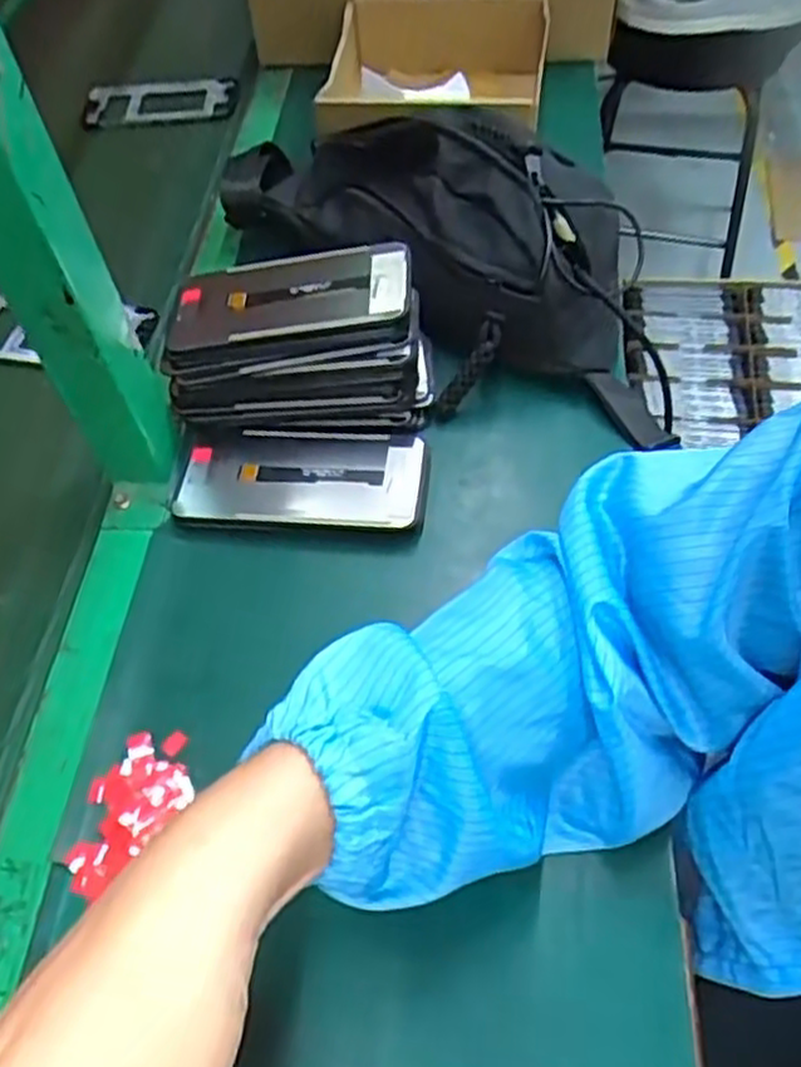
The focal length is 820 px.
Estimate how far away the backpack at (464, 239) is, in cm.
58.5
